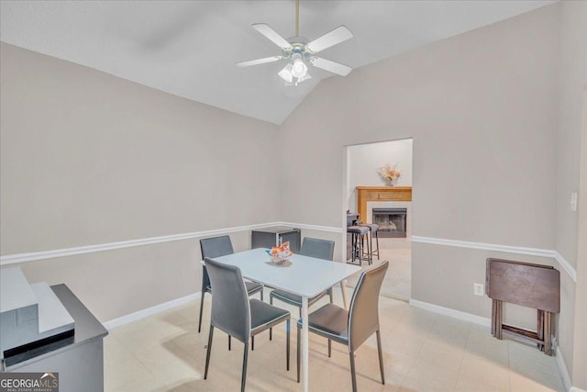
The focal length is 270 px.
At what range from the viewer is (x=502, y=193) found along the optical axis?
2.61 m

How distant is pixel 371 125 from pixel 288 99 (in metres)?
1.36

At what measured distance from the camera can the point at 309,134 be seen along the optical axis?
414 centimetres

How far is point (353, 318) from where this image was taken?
1.68 meters

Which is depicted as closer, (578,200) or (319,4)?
(578,200)

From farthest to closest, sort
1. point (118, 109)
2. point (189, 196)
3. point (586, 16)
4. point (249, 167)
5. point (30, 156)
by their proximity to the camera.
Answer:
point (249, 167) → point (189, 196) → point (118, 109) → point (30, 156) → point (586, 16)

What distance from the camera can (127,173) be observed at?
2795 millimetres

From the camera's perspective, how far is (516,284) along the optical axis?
2.45 metres

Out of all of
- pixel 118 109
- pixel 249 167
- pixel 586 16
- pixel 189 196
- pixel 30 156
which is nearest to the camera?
pixel 586 16

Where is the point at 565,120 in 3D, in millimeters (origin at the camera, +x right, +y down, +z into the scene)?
(2160, -597, 2133)

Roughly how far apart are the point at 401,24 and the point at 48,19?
3086 mm

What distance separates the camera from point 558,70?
7.66 ft

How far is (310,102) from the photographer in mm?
4102

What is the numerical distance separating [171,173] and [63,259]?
1279mm

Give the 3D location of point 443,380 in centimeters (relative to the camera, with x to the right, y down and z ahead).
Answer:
(109, 134, 195)

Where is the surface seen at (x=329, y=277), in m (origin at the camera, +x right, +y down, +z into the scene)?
(0.27, 0.61, 2.00)

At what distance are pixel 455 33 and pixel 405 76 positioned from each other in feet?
1.95

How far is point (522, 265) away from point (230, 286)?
2.59 m

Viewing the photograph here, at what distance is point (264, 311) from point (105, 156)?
2155mm

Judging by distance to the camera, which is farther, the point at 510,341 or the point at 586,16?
the point at 510,341

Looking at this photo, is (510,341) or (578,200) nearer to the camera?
(578,200)

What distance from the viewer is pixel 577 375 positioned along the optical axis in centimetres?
173

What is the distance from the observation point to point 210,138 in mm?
3537
